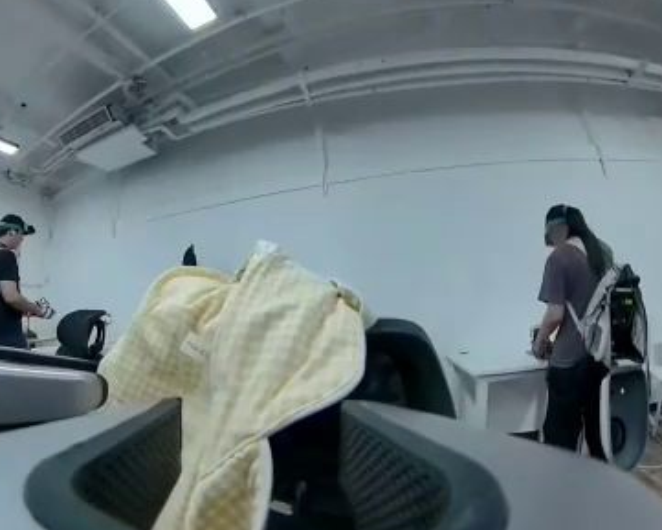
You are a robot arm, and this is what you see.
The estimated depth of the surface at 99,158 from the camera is 2.16 metres.
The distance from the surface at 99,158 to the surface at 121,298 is 1.58 metres.
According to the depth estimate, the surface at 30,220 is 2.44 metres from the camera.
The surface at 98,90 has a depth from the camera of 1.86 metres.
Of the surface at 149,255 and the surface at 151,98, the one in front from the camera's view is the surface at 151,98.
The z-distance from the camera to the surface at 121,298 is 2.42 metres.
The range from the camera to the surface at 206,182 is 2.41 metres.
